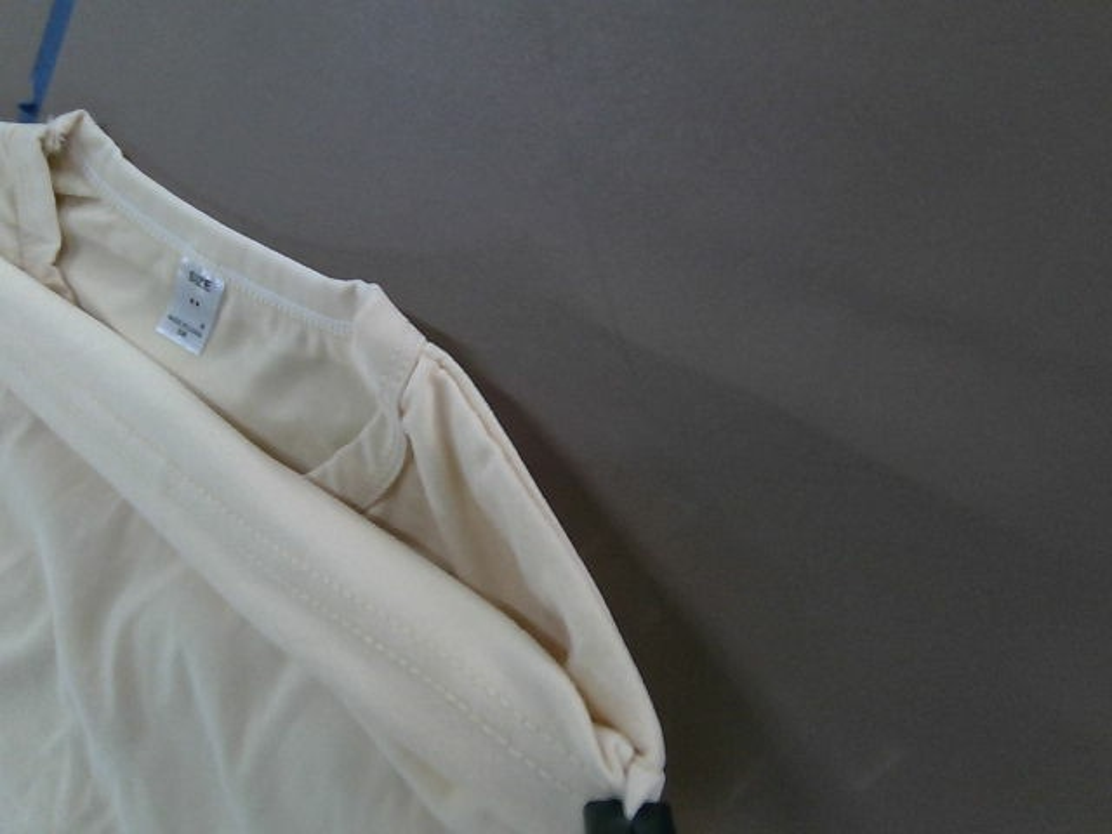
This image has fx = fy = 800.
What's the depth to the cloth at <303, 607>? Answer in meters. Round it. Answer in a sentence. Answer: In camera coordinates, the cloth at <303, 607> has a depth of 0.20 meters.
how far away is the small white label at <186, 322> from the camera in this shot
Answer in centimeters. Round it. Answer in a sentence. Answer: The estimated depth of the small white label at <186, 322> from the camera is 26 centimeters.
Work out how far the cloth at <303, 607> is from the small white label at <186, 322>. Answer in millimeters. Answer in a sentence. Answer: The actual distance between the cloth at <303, 607> and the small white label at <186, 322> is close to 110 millimeters.
